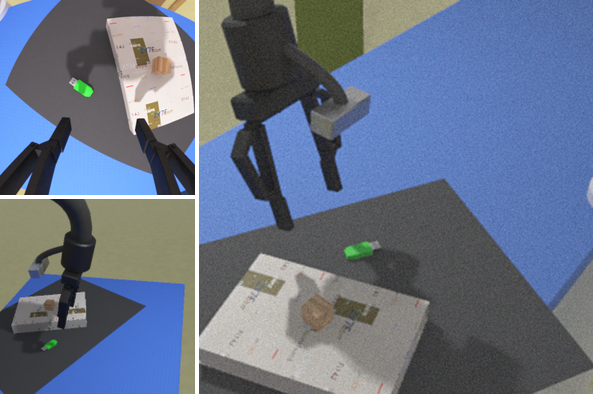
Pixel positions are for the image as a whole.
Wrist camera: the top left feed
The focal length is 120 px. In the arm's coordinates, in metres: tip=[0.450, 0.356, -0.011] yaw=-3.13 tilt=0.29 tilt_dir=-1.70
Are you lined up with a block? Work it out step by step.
Block: pixel (161, 65)
Spot straight below the gripper: (101, 111)
Offset right in the picture ≈ 0.088 m
Offset up in the picture ≈ 0.079 m
Picture right, in the arm's axes = (cos(yaw), sin(yaw)) = (cos(-3.13), sin(-3.13)) = (-1.000, -0.012)
Picture up, in the arm's axes = (-sin(yaw), cos(yaw)) = (0.012, -1.000)
Move = offset right * picture right + offset up * picture up = 0.088 * (-1.000, -0.012) + 0.079 * (0.012, -1.000) = (-0.087, -0.080) m
Target = tip + move = (0.450, 0.356) + (-0.087, -0.080) = (0.363, 0.276) m
Length of the move = sqrt((-0.087)^2 + (-0.080)^2) = 0.118 m
Lined up (within 0.02 m)? 0.118 >= 0.02, so no
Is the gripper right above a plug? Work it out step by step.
Plug: pixel (81, 87)
Spot straight below the gripper: (101, 111)
Offset right in the picture ≈ -0.034 m
Offset up in the picture ≈ 0.043 m
Picture right, in the arm's axes = (cos(yaw), sin(yaw)) = (cos(-3.13), sin(-3.13)) = (-1.000, -0.012)
Picture up, in the arm's axes = (-sin(yaw), cos(yaw)) = (0.012, -1.000)
Move = offset right * picture right + offset up * picture up = -0.034 * (-1.000, -0.012) + 0.043 * (0.012, -1.000) = (0.035, -0.043) m
Target = tip + move = (0.450, 0.356) + (0.035, -0.043) = (0.485, 0.313) m
Length of the move = sqrt(0.035^2 + (-0.043)^2) = 0.055 m
Lined up (within 0.02 m)? 0.055 >= 0.02, so no
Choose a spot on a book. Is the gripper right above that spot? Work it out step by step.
Book: pixel (137, 74)
Spot straight below the gripper: (101, 111)
Offset right in the picture ≈ 0.056 m
Offset up in the picture ≈ 0.066 m
Picture right, in the arm's axes = (cos(yaw), sin(yaw)) = (cos(-3.13), sin(-3.13)) = (-1.000, -0.012)
Picture up, in the arm's axes = (-sin(yaw), cos(yaw)) = (0.012, -1.000)
Move = offset right * picture right + offset up * picture up = 0.056 * (-1.000, -0.012) + 0.066 * (0.012, -1.000) = (-0.055, -0.067) m
Target = tip + move = (0.450, 0.356) + (-0.055, -0.067) = (0.395, 0.289) m
Length of the move = sqrt((-0.055)^2 + (-0.067)^2) = 0.087 m
Lined up (within 0.02 m)? 0.087 >= 0.02, so no
